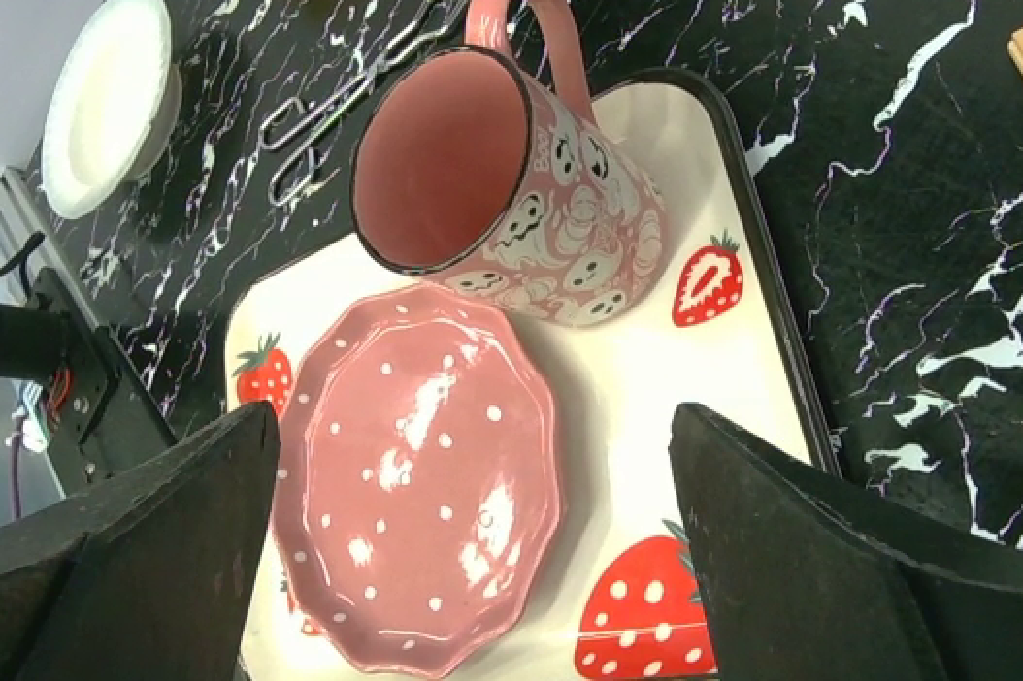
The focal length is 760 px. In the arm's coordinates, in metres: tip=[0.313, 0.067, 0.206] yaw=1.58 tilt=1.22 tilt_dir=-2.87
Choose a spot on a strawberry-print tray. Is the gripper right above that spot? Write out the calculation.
Strawberry-print tray: at (614, 621)
Where the gripper would land: (760, 471)
Offset right in the picture ≈ -0.068 m
Offset up in the picture ≈ -0.061 m
Picture right, in the arm's axes = (cos(yaw), sin(yaw)) = (cos(1.58), sin(1.58)) = (-0.009, 1.000)
Picture up, in the arm's axes = (-sin(yaw), cos(yaw)) = (-1.000, -0.009)
Move = offset right × picture right + offset up × picture up = -0.068 × (-0.009, 1.000) + (-0.061) × (-1.000, -0.009) = (0.062, -0.067) m
Goal = tip + move = (0.313, 0.067) + (0.062, -0.067) = (0.375, 0.000) m
Length of the move = √(0.062² + (-0.067)²) = 0.091 m
Lined up (within 0.02 m)? 0.091 ≥ 0.02, so no
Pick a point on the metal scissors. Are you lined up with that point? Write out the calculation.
Metal scissors: at (315, 119)
Where the gripper would land: (760, 471)
Offset right in the picture ≈ -0.278 m
Offset up in the picture ≈ 0.252 m
Picture right, in the arm's axes = (cos(yaw), sin(yaw)) = (cos(1.58), sin(1.58)) = (-0.009, 1.000)
Picture up, in the arm's axes = (-sin(yaw), cos(yaw)) = (-1.000, -0.009)
Move = offset right × picture right + offset up × picture up = -0.278 × (-0.009, 1.000) + 0.252 × (-1.000, -0.009) = (-0.249, -0.280) m
Goal = tip + move = (0.313, 0.067) + (-0.249, -0.280) = (0.064, -0.213) m
Length of the move = √((-0.249)² + (-0.280)²) = 0.375 m
Lined up (within 0.02 m)? 0.375 ≥ 0.02, so no
